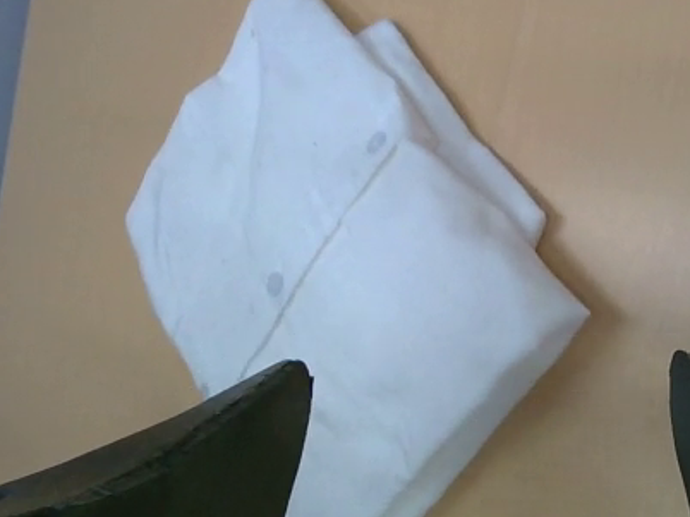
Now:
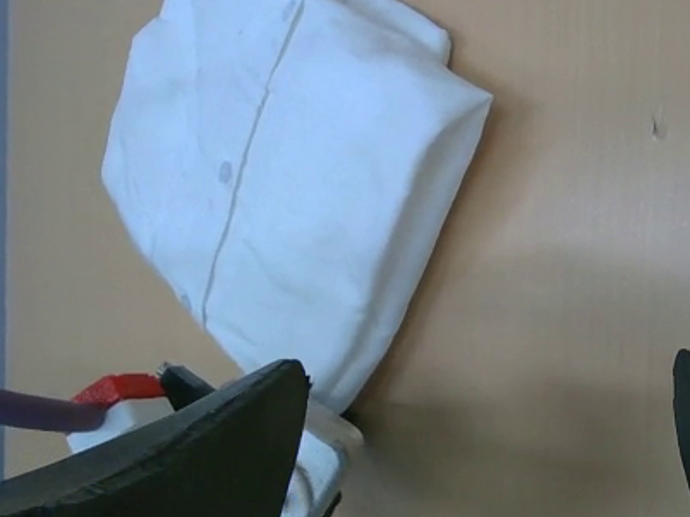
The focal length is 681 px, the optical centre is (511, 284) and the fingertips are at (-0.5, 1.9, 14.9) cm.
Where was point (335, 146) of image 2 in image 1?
[408, 314]
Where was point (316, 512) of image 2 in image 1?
out of view
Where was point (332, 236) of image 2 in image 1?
[385, 394]
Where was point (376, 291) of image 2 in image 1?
[423, 471]
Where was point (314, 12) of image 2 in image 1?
[409, 163]
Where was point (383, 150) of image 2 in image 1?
[463, 341]
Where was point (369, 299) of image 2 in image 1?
[415, 476]
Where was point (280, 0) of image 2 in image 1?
[367, 127]
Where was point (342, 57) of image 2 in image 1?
[433, 226]
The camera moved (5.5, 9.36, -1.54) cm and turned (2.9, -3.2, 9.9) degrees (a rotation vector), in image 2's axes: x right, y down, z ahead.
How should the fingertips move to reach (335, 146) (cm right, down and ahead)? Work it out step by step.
Match in image 1: (408, 314)
Lens distortion: small
Corrected for the turn = (408, 314) rotated by (-2.9, 3.2, -9.9) degrees = (456, 362)
Disparity in y = 362 - 146 = 216 px
Pixels from centre = 362 - 284 = 78 px
Depth = (focal length * move down - pixels from centre * move ahead) / disparity = (681 * 9.36 - 78 * (-1.54)) / 216 = (6374.16 - (-120.12)) / 216 = 6494.28 / 216 = 30.1 cm
Right of the camera = (x - centre x) * depth / focal length = (335 - 511) * 30.1 / 681 = -7.8 cm
Down from the camera = (y - centre y) * depth / focal length = (146 - 284) * 30.1 / 681 = -6.1 cm
From the fingertips = (right, down, depth) - fingertips = (-7.8, -6.1, 30.1) - (-0.5, 1.9, 14.9) = (-7.3, -8.0, 15.2) cm
Is that point where the fingertips would close? no
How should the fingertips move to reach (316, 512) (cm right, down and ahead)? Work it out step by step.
Match in image 1: out of view, so can't triangulate
Estimated depth ≈ 23.4 cm
Right of the camera = (x - centre x) * depth / focal length = (316 - 511) * 23.4 / 681 = -6.7 cm
Down from the camera = (y - centre y) * depth / focal length = (512 - 284) * 23.4 / 681 = 7.8 cm
From the fingertips = (right, down, depth) - fingertips = (-6.7, 7.8, 23.4) - (-0.5, 1.9, 14.9) = (-6.2, 5.9, 8.5) cm
Is that point where the fingertips would close? no
